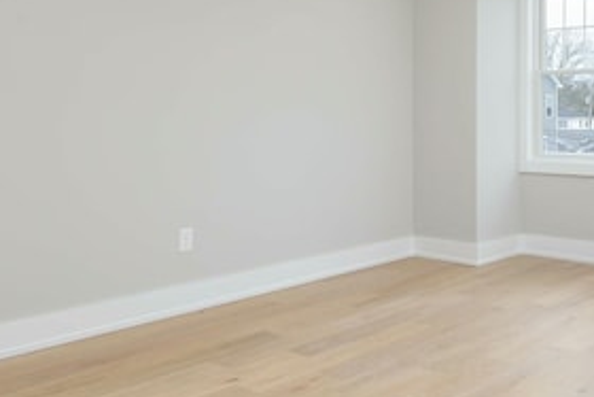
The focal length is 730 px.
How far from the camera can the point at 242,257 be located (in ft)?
15.4

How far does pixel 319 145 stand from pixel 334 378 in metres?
2.16

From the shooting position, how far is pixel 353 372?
3309 mm

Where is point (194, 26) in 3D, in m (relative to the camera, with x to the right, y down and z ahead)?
(-0.58, -1.00, 4.31)

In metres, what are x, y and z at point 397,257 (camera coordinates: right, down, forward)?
(0.79, 0.45, 5.65)

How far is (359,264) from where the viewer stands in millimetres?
5381

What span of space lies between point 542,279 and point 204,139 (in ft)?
7.91

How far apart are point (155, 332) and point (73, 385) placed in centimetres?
74

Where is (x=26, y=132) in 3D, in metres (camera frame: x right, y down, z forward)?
(-1.26, -0.33, 3.74)

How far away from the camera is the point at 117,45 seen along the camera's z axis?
13.1ft

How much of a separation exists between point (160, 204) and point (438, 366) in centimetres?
182

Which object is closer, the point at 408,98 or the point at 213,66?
the point at 213,66

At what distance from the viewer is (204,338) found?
3908 millimetres

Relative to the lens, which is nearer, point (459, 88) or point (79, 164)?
point (79, 164)

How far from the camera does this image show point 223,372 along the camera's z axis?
11.2 ft

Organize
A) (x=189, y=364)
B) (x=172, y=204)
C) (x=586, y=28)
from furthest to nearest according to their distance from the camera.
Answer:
(x=586, y=28)
(x=172, y=204)
(x=189, y=364)

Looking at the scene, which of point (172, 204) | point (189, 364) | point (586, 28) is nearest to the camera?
point (189, 364)

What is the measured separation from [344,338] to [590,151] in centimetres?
277

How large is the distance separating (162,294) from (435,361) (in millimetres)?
1670

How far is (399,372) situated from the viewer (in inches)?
129

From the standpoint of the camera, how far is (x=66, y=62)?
383 cm

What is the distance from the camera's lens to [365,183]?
17.8ft

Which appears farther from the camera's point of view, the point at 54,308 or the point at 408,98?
the point at 408,98
